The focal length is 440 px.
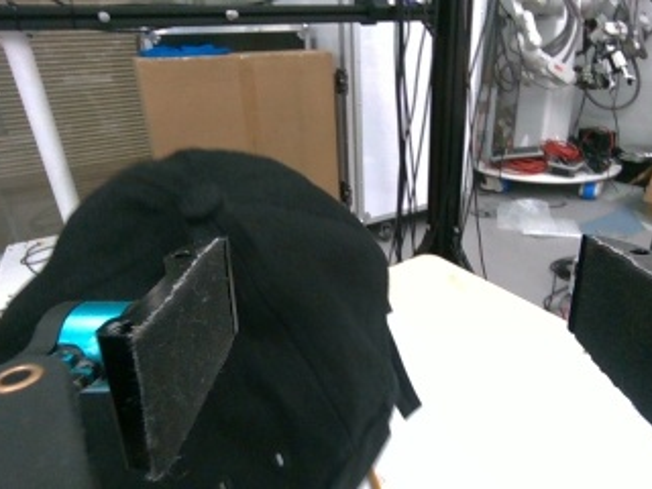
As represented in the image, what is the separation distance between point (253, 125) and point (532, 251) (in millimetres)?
1413

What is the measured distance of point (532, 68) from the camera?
249.3cm

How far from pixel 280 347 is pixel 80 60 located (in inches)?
93.95

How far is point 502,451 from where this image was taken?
34.4 cm

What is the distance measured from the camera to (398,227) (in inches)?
53.39

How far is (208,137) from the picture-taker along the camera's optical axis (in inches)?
67.76

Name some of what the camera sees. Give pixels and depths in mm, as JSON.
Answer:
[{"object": "cardboard box", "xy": [241, 113], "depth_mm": 1746}, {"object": "pale tabletop", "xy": [504, 345], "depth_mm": 460}, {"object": "black cap", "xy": [272, 306], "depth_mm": 171}, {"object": "black frame post", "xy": [451, 123], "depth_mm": 1323}]

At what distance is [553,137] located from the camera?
2.828 m

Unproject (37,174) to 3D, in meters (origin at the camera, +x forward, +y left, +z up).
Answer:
(2.217, 1.382, 0.339)

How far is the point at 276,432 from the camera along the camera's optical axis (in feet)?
0.566

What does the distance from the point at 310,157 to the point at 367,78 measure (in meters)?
0.408

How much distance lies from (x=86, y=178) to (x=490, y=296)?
226.1cm

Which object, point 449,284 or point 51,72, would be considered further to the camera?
point 51,72

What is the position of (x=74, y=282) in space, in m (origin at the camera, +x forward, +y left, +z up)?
(0.184, 0.100, -0.015)

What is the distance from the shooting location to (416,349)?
466 millimetres

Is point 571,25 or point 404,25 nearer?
point 404,25

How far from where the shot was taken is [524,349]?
0.451 metres

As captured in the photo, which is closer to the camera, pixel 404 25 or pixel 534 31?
pixel 404 25
